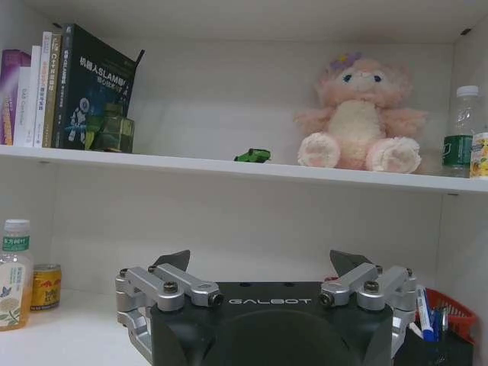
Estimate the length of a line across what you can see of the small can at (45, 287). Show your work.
Actual size ≈ 9.6 cm
Edges: (44, 309), (48, 263)
Size in pixels = √((48 − 44)² + (309 − 263)²) = 46 px
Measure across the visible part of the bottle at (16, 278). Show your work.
Actual size ≈ 20.5 cm
Edges: (16, 219), (16, 328)
Size in pixels = 328 − 219 = 109 px
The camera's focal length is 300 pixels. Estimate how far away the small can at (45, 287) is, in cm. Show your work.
Distance from the camera = focal length × actual size / size in pixels = 300 × 9.6 / 46 = 62.6 cm
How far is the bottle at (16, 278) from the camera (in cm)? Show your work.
Distance from the camera = focal length × actual size / size in pixels = 300 × 20.5 / 109 = 56.4 cm
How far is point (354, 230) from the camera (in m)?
0.69
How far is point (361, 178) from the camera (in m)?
0.47
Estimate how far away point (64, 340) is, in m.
0.54
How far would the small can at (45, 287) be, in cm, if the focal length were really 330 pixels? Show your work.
Distance from the camera = focal length × actual size / size in pixels = 330 × 9.6 / 46 = 68.9 cm
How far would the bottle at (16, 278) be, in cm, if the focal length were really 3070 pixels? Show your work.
Distance from the camera = focal length × actual size / size in pixels = 3070 × 20.5 / 109 = 577.4 cm
